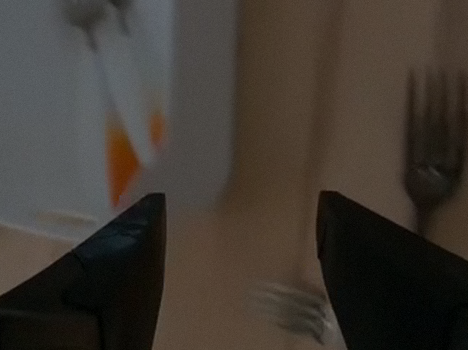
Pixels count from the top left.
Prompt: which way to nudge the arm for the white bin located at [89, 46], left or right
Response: left

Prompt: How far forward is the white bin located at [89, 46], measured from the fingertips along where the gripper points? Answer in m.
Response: 0.210

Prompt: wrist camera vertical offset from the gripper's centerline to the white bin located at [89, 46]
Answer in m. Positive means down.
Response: -0.007

